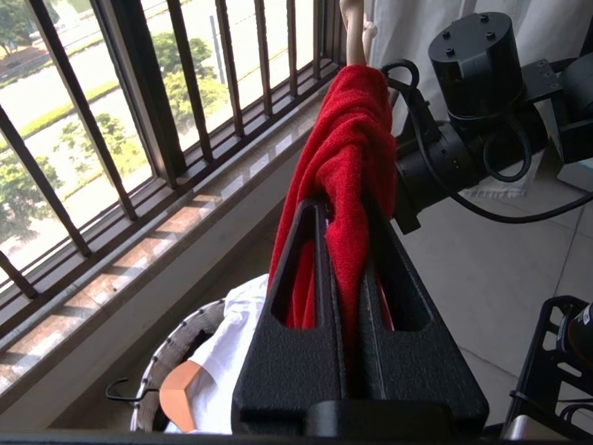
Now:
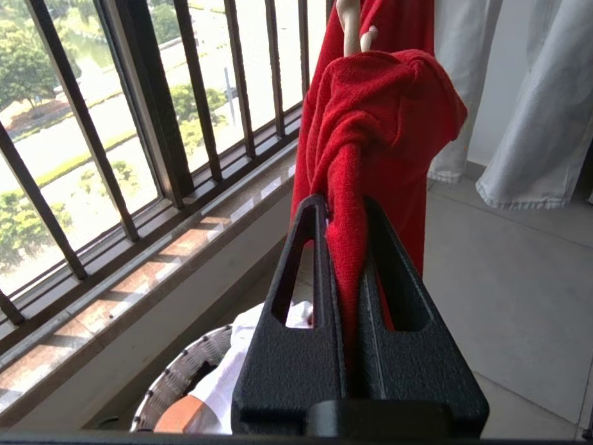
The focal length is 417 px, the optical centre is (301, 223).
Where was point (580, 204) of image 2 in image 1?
[550, 181]
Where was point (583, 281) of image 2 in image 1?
[543, 254]
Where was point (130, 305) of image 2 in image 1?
[132, 279]
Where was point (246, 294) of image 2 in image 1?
[236, 266]
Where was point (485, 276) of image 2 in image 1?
[456, 249]
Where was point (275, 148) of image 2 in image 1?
[263, 127]
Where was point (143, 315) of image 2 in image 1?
[143, 287]
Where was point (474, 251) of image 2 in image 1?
[448, 224]
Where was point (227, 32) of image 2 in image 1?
[216, 17]
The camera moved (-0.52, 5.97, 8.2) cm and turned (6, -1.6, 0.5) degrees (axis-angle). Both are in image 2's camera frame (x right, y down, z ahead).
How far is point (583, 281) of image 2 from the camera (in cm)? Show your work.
In image 1: (543, 254)
Lens distortion: small
With the camera's turn undone = (543, 254) rotated by (-6, 1.6, -0.5) degrees = (563, 297)
Parallax in x = 563 − 583 = -20 px
Pixels from centre = 563 − 301 = 262 px
Depth = (focal length × move right − pixels from centre × move ahead) / parallax = (417 × (-0.52) − 262 × 8.2) / (-20) = (-216.84 − 2148.4) / (-20) = -2365.24 / (-20) = 118.3 cm
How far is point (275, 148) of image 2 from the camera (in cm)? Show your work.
In image 1: (263, 127)
Lens distortion: small
With the camera's turn undone = (263, 127) rotated by (-6, 1.6, -0.5) degrees = (275, 172)
Parallax in y = 172 − 148 = 24 px
Pixels from centre = 172 − 223 = -51 px
Depth = (focal length × move down − pixels from centre × move ahead) / parallax = (417 × 5.97 − (-51) × 8.2) / 24 = (2489.49 − (-418.2)) / 24 = 2907.69 / 24 = 121.2 cm
